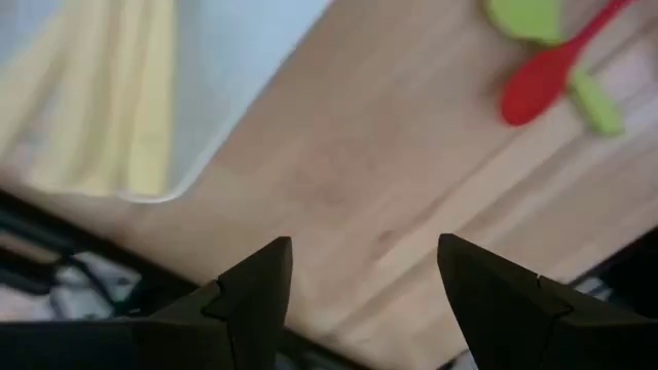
**Question:** In a horizontally flipped, selfie-style version of this photo, is the green spoon @ (x=526, y=19) on the left or right?
**Answer:** Left.

**Question:** Trimming the picture strip by strip from its top, does the red utensil @ (x=536, y=86) survive longer than the green spoon @ (x=526, y=19)?
**Answer:** Yes.

**Question:** Pulling a blind down over this picture from the top, which disappears first: the green spoon @ (x=526, y=19) or the red utensil @ (x=536, y=86)?
**Answer:** The green spoon.

**Question:** Suppose a robot must pull the red utensil @ (x=536, y=86), not push it, so it lines up with the image centre. Which side of the red utensil @ (x=536, y=86) should the gripper hold, right or left?
**Answer:** Left.

